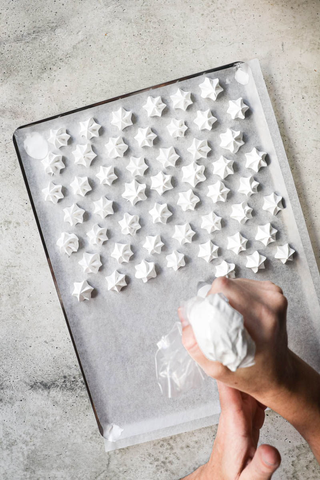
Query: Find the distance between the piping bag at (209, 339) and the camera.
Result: 52.5 cm.
